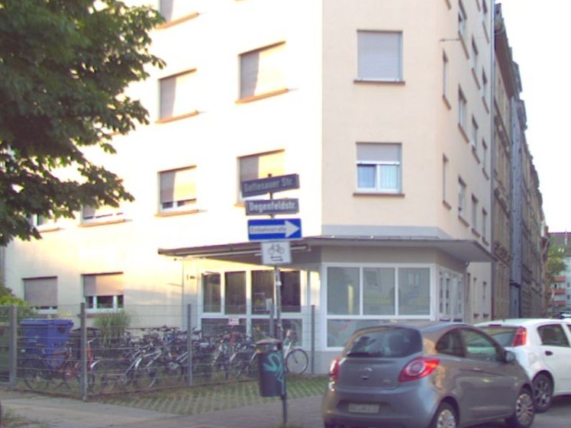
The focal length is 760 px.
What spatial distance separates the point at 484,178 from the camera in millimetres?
31581

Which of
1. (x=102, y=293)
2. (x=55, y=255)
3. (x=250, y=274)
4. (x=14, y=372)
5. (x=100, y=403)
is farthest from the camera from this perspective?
(x=55, y=255)

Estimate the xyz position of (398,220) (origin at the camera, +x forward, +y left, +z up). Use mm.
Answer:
(19186, -2852, -172)

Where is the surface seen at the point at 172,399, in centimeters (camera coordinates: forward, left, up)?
(1384, 210, -333)

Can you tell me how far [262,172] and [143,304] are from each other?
5889 millimetres

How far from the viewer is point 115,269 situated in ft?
79.4

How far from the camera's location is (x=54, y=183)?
1170cm

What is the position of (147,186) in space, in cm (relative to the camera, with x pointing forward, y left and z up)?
(2352, 422, 79)

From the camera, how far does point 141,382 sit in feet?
47.5

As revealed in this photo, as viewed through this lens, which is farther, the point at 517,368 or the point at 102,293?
the point at 102,293

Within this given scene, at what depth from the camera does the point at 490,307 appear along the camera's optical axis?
3332 cm

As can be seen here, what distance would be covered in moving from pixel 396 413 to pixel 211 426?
3421 millimetres

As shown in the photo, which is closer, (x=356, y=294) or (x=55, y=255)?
(x=356, y=294)

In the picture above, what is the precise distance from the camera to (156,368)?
15.2 m

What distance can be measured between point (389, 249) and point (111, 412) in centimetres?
906

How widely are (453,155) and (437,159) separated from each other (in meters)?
3.11

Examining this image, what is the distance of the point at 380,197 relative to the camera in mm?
19127

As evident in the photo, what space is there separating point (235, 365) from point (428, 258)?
563 cm

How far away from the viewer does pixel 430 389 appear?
8.36 metres

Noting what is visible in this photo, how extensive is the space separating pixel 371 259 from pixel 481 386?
9996mm

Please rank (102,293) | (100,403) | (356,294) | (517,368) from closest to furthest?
1. (517,368)
2. (100,403)
3. (356,294)
4. (102,293)

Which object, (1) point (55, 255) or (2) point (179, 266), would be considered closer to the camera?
(2) point (179, 266)

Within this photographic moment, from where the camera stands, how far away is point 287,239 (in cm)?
1051
